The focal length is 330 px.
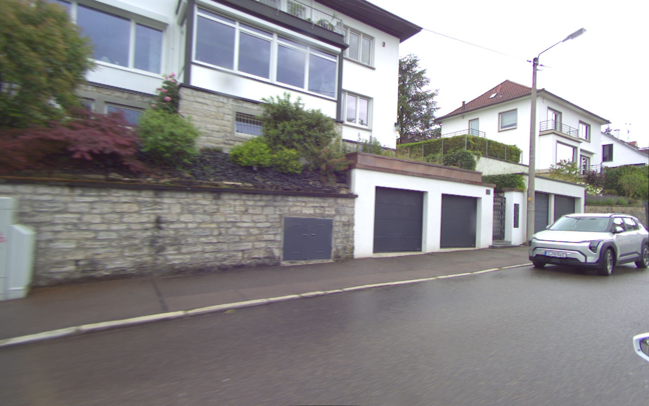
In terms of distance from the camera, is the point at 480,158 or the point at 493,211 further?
the point at 480,158

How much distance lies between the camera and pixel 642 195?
1007 inches

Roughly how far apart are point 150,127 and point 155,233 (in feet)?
7.22

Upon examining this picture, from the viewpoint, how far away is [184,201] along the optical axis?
7439 mm

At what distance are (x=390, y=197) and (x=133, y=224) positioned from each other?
753cm

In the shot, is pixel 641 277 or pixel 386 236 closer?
pixel 641 277

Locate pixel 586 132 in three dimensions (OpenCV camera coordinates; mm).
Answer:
(25790, -6981, 33058)

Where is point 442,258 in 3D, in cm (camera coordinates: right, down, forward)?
(352, 156, 1016)

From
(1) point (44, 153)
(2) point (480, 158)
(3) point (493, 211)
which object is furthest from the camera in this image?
(2) point (480, 158)

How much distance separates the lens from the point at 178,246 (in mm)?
7299

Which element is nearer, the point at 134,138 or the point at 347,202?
the point at 134,138

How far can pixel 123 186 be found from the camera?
22.3 ft

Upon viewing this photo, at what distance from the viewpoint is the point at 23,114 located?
249 inches

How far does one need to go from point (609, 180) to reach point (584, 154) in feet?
21.9

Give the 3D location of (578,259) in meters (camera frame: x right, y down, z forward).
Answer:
(6.38, 1.32, 8.45)

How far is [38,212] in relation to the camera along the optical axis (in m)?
6.07

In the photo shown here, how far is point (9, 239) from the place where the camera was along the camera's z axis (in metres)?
5.43

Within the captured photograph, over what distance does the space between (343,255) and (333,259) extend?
0.46 m

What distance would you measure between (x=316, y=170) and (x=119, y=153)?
16.7ft

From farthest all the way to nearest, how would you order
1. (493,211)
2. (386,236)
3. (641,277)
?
(493,211)
(386,236)
(641,277)

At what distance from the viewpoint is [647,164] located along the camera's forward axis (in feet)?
111

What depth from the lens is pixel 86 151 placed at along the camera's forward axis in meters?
7.28

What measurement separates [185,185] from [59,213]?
227 cm
